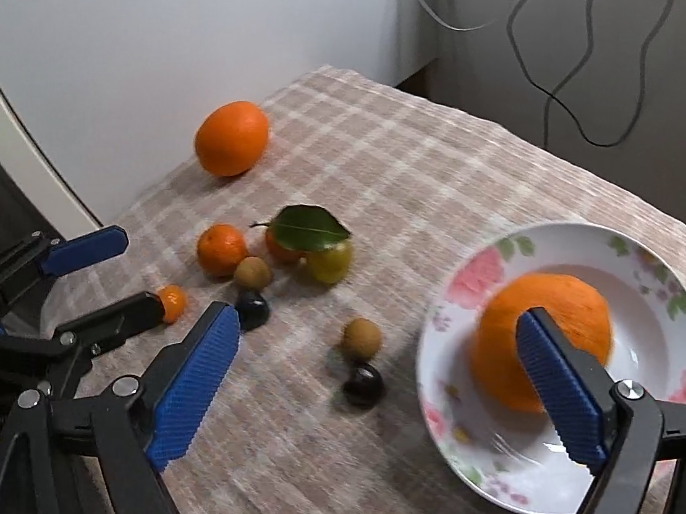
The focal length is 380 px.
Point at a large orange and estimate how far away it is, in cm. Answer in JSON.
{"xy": [233, 137], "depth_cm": 32.0}
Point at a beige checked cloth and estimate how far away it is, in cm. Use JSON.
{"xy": [318, 508], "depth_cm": 16.0}
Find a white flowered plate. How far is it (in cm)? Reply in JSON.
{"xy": [507, 455], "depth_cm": 15.7}
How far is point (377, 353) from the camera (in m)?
0.213
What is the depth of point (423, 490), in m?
0.161
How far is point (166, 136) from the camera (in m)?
0.378
